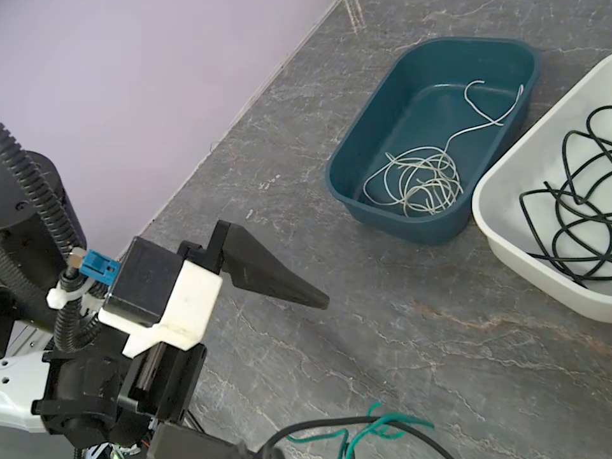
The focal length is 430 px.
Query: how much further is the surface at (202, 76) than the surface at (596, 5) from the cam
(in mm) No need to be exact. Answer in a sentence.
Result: It's 157 mm deeper.
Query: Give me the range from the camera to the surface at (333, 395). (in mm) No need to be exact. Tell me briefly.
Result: 445 mm from the camera.
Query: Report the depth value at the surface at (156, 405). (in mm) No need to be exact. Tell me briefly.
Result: 253 mm, roughly.
